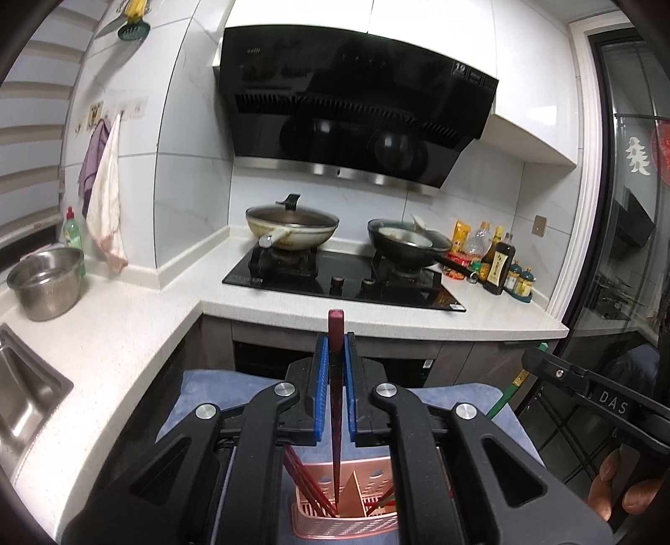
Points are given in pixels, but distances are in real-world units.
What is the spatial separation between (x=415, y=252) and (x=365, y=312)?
0.894 feet

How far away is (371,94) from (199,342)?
88.4 centimetres

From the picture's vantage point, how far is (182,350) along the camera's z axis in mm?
510

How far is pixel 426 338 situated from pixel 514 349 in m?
0.40

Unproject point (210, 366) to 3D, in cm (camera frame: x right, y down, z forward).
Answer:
(-37.9, 28.5, 68.1)

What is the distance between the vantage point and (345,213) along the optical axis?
1.12m

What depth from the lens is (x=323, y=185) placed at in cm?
107.0

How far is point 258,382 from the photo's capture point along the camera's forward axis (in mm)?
451

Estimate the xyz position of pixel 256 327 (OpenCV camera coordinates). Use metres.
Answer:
(-0.203, 0.142, 0.630)

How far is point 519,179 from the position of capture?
107.4 centimetres

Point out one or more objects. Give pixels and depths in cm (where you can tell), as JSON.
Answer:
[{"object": "lidded wok", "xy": [293, 229], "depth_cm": 73.7}, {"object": "white counter", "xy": [126, 336], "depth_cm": 38.4}, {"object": "black pan", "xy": [402, 245], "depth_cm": 79.8}, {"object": "black hob", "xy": [344, 281], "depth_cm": 76.2}, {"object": "pink utensil holder", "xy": [348, 522]}, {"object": "dark red chopstick", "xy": [335, 403]}]

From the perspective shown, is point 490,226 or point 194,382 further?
point 490,226

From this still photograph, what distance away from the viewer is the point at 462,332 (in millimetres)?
660

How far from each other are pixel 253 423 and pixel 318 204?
3.578ft

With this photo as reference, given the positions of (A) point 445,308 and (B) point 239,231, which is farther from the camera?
(B) point 239,231

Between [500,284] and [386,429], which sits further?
[500,284]

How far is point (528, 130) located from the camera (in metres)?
0.62

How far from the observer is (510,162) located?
3.422 ft
